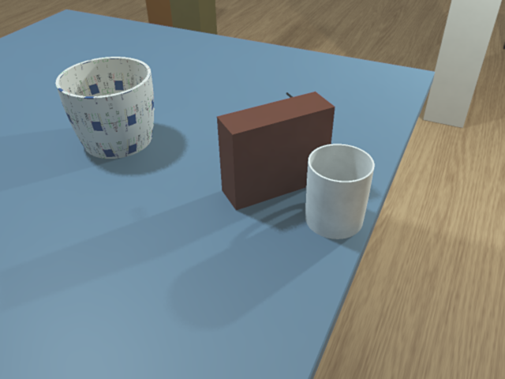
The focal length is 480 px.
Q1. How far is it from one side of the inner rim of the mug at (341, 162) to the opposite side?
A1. approx. 9 centimetres

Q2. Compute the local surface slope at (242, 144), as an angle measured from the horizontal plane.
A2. approx. 90 degrees

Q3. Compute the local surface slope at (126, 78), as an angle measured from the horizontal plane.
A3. approx. 86 degrees

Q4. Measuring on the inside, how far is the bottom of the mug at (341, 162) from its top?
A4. approx. 10 centimetres

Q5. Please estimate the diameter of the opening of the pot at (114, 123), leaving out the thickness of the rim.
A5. approx. 15 centimetres

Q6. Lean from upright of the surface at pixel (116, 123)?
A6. approx. 5 degrees

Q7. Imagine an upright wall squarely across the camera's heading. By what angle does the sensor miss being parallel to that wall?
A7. approx. 39 degrees

